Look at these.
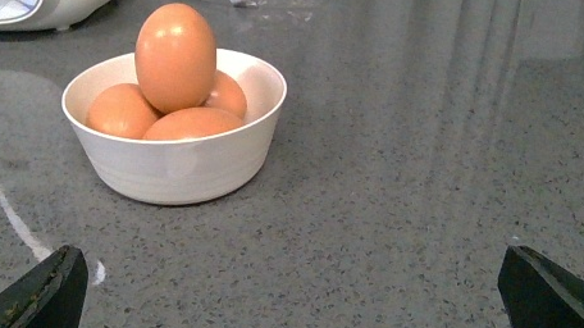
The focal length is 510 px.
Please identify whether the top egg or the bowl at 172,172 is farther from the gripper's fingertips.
top egg

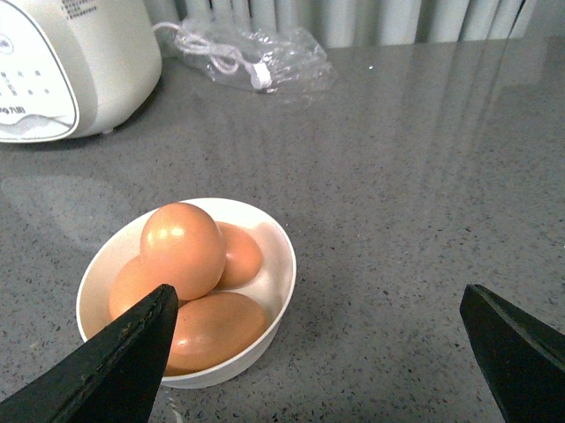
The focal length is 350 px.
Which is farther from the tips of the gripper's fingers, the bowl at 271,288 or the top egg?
bowl

